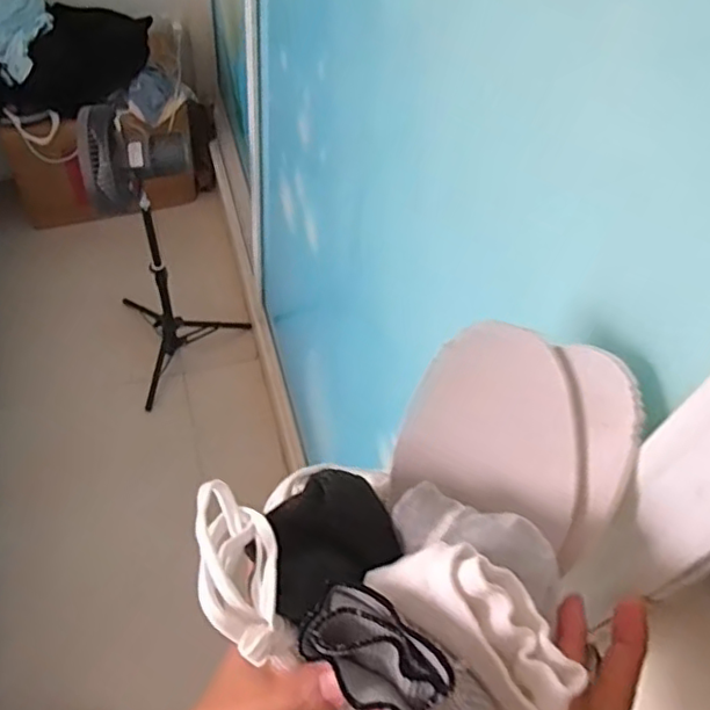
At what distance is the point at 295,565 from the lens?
0.31m

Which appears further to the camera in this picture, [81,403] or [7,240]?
[7,240]

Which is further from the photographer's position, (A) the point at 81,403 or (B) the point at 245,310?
(B) the point at 245,310

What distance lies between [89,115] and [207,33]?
0.87m

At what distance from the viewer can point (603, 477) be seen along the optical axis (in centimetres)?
32.7

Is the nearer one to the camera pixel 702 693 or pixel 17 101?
pixel 702 693

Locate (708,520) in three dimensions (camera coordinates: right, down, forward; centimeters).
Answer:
(13.3, 6.3, 28.6)

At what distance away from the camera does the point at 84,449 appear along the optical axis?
62.35 inches

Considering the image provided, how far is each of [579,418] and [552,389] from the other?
0.02 metres

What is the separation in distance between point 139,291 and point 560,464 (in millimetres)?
1614

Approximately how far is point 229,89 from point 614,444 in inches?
74.58

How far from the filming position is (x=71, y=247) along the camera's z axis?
184.5 centimetres

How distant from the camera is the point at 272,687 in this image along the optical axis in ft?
1.04

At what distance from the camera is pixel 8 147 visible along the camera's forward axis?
1723 millimetres

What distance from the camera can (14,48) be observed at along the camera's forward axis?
1.54m

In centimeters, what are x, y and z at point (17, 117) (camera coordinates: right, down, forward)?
(-84.1, -59.3, 164.3)

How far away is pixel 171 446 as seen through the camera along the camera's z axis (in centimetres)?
160.4

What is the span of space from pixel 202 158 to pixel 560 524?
1888 mm

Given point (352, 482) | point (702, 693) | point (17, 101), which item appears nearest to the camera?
point (352, 482)

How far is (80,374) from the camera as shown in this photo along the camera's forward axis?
1684 millimetres

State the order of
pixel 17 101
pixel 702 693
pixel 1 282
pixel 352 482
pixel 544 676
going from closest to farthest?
pixel 544 676 → pixel 352 482 → pixel 702 693 → pixel 17 101 → pixel 1 282

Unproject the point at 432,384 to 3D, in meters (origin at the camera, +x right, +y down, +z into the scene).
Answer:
(0.037, 0.015, 0.354)

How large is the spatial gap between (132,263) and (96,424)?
457 mm
